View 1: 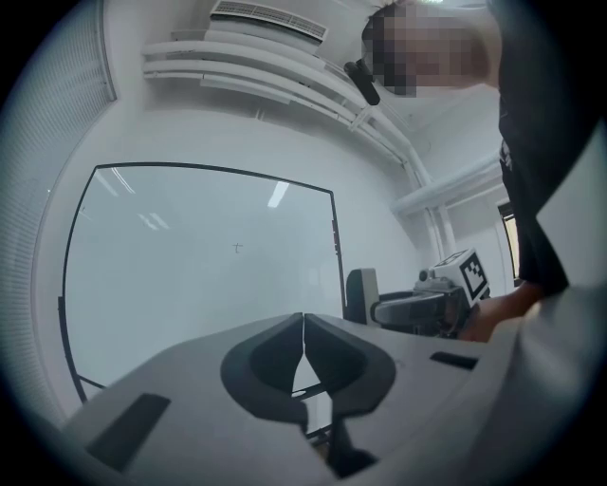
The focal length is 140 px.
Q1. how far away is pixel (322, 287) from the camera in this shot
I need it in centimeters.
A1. 57.8 centimetres

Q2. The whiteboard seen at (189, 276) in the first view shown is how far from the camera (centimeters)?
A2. 38.2 centimetres

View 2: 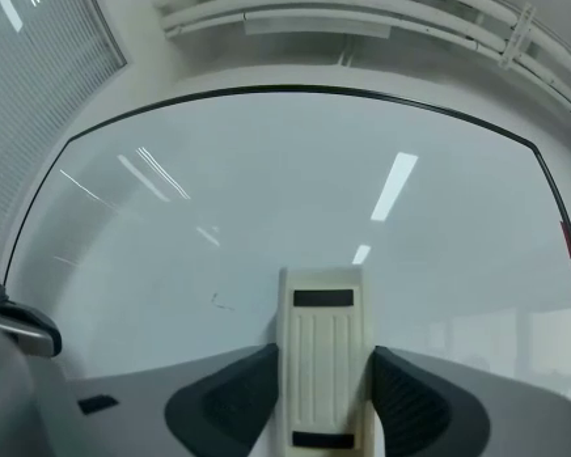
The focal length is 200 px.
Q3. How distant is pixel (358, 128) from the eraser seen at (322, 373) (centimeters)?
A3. 25.5 centimetres

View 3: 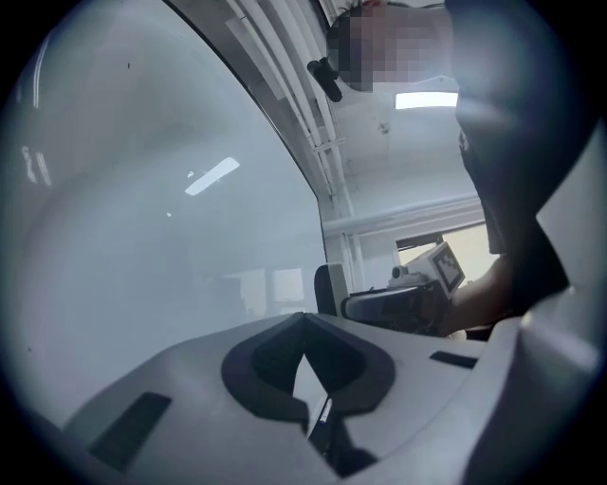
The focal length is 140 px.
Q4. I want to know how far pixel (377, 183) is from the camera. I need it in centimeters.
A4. 227.4 centimetres

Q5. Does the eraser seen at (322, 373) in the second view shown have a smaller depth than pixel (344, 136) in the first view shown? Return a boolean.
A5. true

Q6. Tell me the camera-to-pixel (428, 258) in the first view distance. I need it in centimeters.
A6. 156.4 centimetres

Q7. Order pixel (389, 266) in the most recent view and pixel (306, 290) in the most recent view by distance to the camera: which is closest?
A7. pixel (306, 290) in the most recent view

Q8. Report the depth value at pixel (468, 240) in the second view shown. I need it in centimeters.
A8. 13.9 centimetres

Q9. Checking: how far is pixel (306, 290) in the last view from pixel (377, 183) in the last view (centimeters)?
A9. 258.2 centimetres

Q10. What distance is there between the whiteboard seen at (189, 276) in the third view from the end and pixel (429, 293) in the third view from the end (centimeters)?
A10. 59.3 centimetres

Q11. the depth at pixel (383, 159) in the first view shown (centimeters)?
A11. 192.1 centimetres

